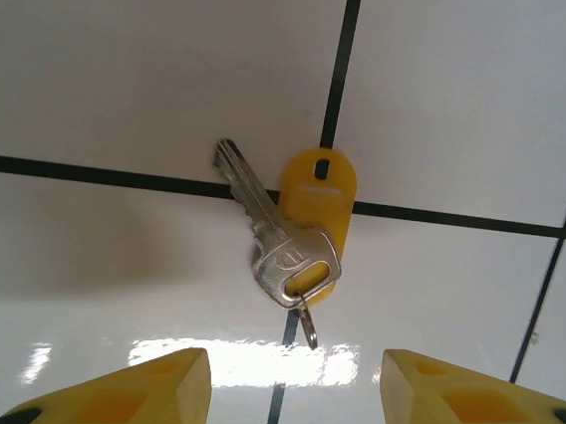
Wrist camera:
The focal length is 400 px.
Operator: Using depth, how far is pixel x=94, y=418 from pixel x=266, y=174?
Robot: 69 mm
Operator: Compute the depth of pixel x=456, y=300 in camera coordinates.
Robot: 138 mm
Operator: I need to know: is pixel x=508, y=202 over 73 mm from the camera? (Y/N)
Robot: Y
